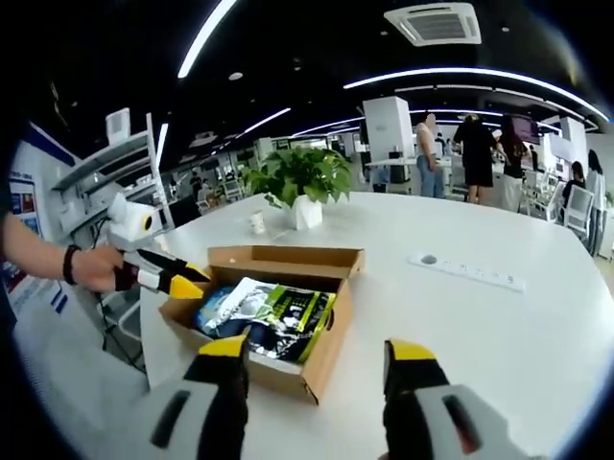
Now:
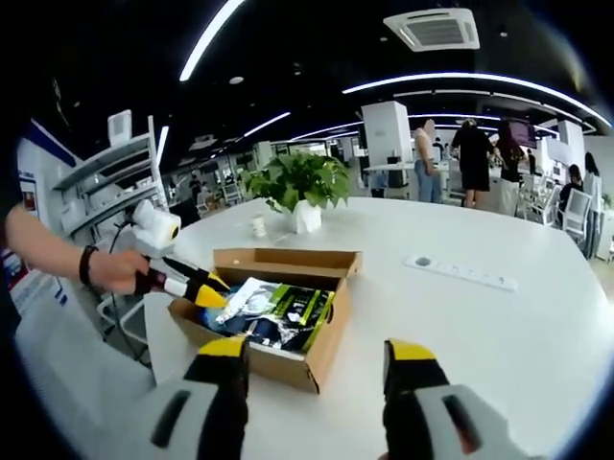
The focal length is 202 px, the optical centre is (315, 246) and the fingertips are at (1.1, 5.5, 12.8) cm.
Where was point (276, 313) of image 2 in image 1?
[272, 317]
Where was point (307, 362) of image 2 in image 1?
[304, 376]
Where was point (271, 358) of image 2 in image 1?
[266, 370]
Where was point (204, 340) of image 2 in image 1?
[200, 343]
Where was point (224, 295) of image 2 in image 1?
[216, 295]
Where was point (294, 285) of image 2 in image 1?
[291, 286]
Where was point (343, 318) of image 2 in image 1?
[345, 322]
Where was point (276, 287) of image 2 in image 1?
[273, 289]
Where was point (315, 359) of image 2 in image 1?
[314, 368]
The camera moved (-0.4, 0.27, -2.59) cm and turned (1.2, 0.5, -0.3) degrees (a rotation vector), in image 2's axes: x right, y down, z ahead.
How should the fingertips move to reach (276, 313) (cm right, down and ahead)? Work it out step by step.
Same point in image 1: (272, 317)
Lens distortion: small
Without the rotation = (272, 317) rotated by (-1.2, -0.5, 0.3) degrees = (269, 322)
Disparity in y = 322 − 313 = 9 px, too small to triangulate
Depth by eye ≈ 27.0 cm
Right of the camera ≈ -5.4 cm
Down from the camera ≈ 9.5 cm
From the fingertips = (right, down, depth) − fingertips = (-5.4, 9.5, 27.0) − (1.1, 5.5, 12.8) = (-6.5, 4.0, 14.2) cm
Would the fingertips close on that exact spot? no
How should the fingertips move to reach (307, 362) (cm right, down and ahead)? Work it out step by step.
Same point in image 1: (304, 376)
Lens distortion: too large to triangulate
Depth by eye ≈ 17.7 cm
Right of the camera ≈ -0.8 cm
Down from the camera ≈ 11.6 cm
From the fingertips = (right, down, depth) − fingertips = (-0.8, 11.6, 17.7) − (1.1, 5.5, 12.8) = (-1.9, 6.1, 4.9) cm
Would the fingertips close on that exact spot? no
